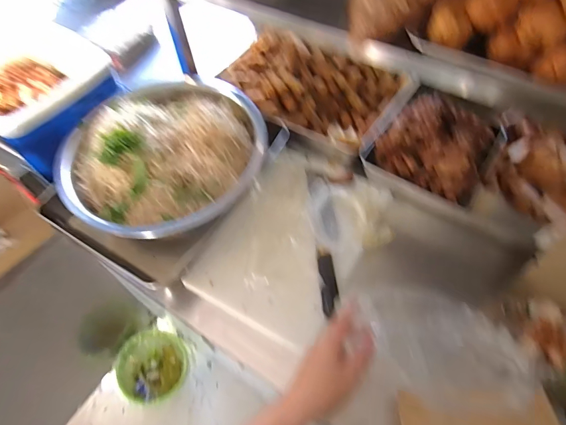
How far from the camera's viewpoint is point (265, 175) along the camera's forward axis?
2.260 feet

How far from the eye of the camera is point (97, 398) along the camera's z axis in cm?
123.5

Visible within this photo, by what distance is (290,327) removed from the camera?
0.591m

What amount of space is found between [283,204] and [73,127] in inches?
17.05

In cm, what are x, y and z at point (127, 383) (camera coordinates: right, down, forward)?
(-47.2, 51.7, 112.2)

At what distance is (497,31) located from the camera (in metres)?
0.427

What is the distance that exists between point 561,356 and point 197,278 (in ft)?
1.828

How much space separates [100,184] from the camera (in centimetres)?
64.8

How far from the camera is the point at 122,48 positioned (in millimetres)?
1040

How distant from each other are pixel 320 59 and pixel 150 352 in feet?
3.260

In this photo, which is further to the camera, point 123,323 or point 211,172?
point 123,323

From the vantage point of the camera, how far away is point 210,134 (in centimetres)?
64.5

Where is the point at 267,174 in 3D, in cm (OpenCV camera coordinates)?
(-3.0, -7.0, 69.0)

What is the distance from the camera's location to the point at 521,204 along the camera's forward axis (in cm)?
70.0

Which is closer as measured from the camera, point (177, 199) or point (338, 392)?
point (338, 392)

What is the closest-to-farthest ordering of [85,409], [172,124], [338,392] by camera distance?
[338,392]
[172,124]
[85,409]

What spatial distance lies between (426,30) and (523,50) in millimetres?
112

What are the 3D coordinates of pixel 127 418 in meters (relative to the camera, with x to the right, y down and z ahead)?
(-0.508, 0.673, 1.213)

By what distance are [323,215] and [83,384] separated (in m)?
0.907

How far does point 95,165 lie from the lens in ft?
2.064

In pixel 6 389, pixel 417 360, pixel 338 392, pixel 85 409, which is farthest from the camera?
pixel 85 409

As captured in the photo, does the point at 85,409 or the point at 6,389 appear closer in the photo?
the point at 6,389

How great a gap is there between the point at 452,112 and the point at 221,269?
1.672 ft
